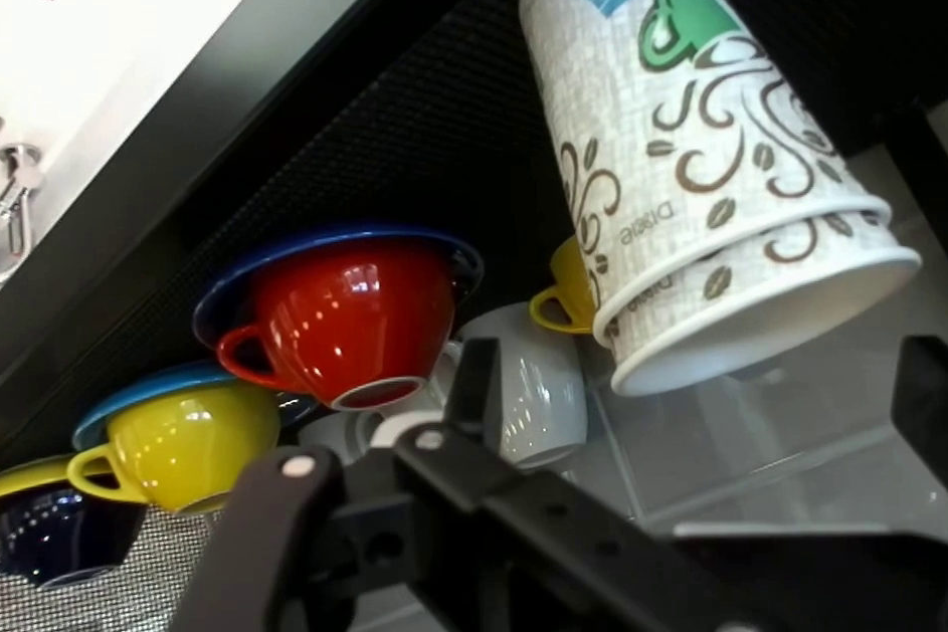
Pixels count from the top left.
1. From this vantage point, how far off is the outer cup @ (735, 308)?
Looking through the camera, the outer cup @ (735, 308) is about 17 cm away.
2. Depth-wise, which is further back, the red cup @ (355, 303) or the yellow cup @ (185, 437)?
Depth comparison of the red cup @ (355, 303) and the yellow cup @ (185, 437): the farther is the yellow cup.
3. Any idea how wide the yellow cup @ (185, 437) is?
In reality, the yellow cup @ (185, 437) is 7 cm wide.
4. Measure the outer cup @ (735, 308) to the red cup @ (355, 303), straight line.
Measured in 3D, the distance from the outer cup @ (735, 308) to the red cup @ (355, 303) is 20 cm.
